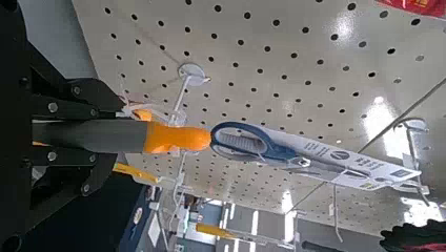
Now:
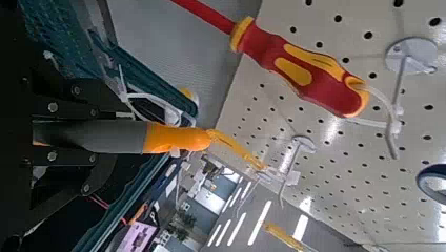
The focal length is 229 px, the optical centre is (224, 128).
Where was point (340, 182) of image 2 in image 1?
[232, 169]
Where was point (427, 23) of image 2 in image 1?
[184, 55]
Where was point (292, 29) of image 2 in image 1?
[124, 75]
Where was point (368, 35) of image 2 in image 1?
[164, 67]
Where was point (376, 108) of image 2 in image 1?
[204, 110]
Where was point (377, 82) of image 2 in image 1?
[190, 94]
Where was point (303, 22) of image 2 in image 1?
[125, 69]
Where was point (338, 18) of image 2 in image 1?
[141, 62]
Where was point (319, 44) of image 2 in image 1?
[144, 80]
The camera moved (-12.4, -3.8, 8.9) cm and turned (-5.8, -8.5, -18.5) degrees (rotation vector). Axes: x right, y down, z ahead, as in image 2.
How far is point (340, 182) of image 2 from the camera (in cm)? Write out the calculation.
Same point in image 1: (232, 169)
Lens distortion: small
Without the rotation = (232, 169) rotated by (5.8, 8.5, 18.5) degrees = (256, 152)
Disparity in x = 256 - 340 = -84 px
Pixels from centre = 256 - 224 = 32 px
Depth = (focal length × move right - pixels from centre × move ahead) / disparity = (229 × (-12.4) - 32 × 8.9) / (-84) = (-2839.6 - 284.8) / (-84) = -3124.4 / (-84) = 37.2 cm
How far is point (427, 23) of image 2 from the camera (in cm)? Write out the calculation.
Same point in image 1: (184, 55)
Lens distortion: small
Without the rotation = (184, 55) rotated by (5.8, 8.5, 18.5) degrees = (247, 26)
Disparity in x = 247 - 427 = -180 px
Pixels from centre = 247 - 224 = 23 px
Depth = (focal length × move right - pixels from centre × move ahead) / disparity = (229 × (-12.4) - 23 × 8.9) / (-180) = (-2839.6 - 204.7) / (-180) = -3044.3 / (-180) = 16.9 cm
